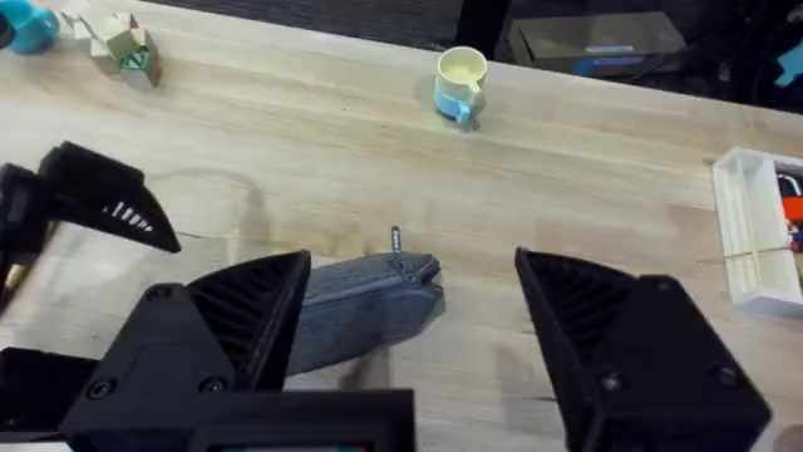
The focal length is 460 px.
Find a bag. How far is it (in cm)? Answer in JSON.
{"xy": [364, 309], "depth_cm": 37.5}
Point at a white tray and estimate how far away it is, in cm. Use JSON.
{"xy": [759, 244], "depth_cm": 50.5}
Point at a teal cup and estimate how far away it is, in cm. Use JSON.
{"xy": [23, 25], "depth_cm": 53.1}
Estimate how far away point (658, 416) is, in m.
0.101
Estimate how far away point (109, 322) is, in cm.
43.1
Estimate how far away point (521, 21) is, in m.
1.769
